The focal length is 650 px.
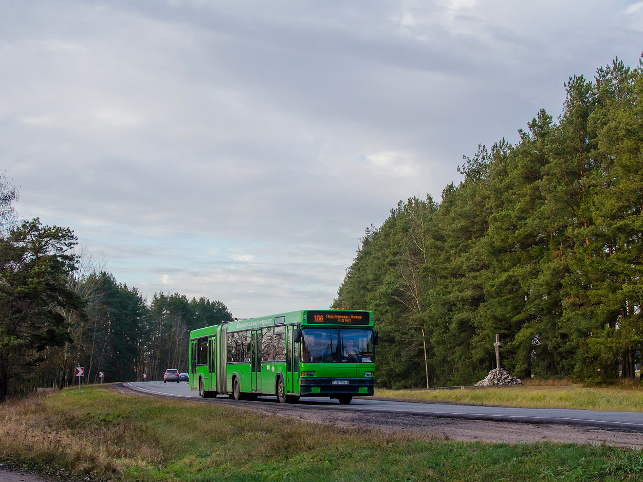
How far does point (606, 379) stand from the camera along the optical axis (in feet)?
120

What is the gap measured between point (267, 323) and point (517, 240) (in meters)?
24.6

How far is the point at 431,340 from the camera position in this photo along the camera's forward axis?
56.2m

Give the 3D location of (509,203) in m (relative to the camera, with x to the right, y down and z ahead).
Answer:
(13.51, -2.72, 47.27)

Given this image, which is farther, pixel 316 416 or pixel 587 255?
pixel 587 255

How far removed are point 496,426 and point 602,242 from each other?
2467 centimetres

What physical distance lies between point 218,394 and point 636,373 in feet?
80.0

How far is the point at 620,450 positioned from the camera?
7.96 m

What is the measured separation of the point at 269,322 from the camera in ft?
82.9

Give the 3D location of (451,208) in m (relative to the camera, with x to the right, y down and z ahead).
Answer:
(12.57, -3.12, 63.56)

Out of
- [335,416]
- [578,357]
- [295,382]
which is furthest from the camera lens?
[578,357]

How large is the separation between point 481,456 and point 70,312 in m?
52.1

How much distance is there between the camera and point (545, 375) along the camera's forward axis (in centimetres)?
4482

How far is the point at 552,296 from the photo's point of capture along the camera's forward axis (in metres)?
40.9

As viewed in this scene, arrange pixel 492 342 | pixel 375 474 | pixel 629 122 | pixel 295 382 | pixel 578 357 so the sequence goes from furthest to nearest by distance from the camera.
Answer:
pixel 492 342 > pixel 578 357 > pixel 629 122 > pixel 295 382 > pixel 375 474

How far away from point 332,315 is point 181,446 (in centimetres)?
974

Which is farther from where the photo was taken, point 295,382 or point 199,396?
point 199,396

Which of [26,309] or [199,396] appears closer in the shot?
[199,396]

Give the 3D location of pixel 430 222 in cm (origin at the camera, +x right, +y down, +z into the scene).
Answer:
(1034, -173, 6212)

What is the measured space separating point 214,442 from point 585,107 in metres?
34.6

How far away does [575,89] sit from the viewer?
41.8 meters

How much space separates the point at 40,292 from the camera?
4450cm

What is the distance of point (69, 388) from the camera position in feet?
190
